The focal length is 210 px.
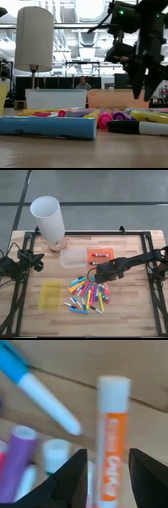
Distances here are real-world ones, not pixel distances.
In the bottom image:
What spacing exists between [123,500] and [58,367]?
11.0 centimetres

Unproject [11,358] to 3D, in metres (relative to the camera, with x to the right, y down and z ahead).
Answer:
(-0.046, -0.041, 0.131)

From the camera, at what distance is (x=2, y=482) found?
16.6 cm

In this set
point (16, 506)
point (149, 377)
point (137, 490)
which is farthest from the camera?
point (149, 377)

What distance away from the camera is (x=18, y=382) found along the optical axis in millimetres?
134

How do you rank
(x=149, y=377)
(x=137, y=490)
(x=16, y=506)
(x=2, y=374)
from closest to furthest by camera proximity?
(x=16, y=506), (x=137, y=490), (x=149, y=377), (x=2, y=374)

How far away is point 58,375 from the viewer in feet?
0.449

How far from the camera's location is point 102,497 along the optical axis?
14.5cm

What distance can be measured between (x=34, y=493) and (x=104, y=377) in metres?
0.085

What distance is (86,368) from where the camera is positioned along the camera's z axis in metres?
0.130

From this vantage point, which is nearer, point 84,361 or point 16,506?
point 16,506

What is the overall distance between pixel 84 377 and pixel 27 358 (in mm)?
41

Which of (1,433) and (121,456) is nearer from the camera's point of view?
(121,456)

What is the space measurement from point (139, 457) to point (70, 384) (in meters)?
0.070

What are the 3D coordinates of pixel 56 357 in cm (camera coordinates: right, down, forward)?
(-1.8, -4.2, 13.3)

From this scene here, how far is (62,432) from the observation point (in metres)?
0.152

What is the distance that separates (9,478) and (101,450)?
78mm

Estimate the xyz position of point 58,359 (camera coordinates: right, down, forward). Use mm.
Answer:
(-16, -41, 133)

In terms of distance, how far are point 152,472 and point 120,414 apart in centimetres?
5.5

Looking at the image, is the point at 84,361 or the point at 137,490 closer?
the point at 137,490

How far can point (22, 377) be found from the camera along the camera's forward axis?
0.435 ft

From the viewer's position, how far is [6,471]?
0.528 ft

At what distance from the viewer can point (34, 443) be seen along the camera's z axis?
0.155m
